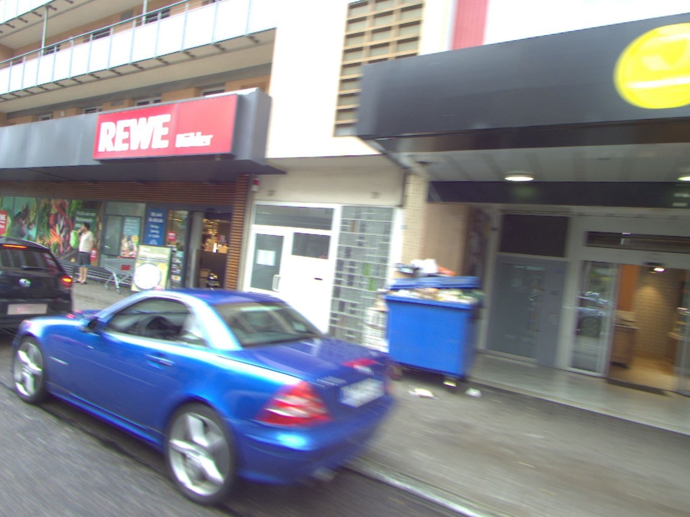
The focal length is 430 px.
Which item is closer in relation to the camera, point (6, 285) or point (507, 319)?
point (6, 285)

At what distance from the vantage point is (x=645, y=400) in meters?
6.77

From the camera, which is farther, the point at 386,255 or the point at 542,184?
the point at 386,255

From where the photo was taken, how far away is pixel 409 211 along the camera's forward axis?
7.09 m

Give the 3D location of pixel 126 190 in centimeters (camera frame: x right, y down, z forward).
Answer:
(-671, -201, 1276)

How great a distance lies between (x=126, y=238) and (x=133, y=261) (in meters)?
0.99

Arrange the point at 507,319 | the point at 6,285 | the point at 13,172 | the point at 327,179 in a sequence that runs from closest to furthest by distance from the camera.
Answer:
the point at 6,285 → the point at 327,179 → the point at 507,319 → the point at 13,172

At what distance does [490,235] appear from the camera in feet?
30.0

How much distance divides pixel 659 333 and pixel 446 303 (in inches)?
437

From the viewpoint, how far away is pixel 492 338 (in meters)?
9.18

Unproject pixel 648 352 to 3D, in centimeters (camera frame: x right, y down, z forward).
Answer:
(915, 274, 1326)

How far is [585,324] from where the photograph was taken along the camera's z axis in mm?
8623

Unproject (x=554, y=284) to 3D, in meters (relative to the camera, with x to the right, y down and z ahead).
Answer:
(4.15, 0.50, 8.68)

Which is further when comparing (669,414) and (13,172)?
(13,172)

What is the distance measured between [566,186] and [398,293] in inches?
105

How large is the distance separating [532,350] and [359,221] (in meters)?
4.37

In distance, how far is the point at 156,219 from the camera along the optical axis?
12000 mm

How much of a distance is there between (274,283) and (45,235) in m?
10.7

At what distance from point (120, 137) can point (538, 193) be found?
888 centimetres

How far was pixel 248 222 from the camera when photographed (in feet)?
30.5

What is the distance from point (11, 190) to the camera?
54.7ft

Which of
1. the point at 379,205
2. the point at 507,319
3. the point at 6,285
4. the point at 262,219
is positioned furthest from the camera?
the point at 262,219

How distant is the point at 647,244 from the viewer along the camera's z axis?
9265 mm
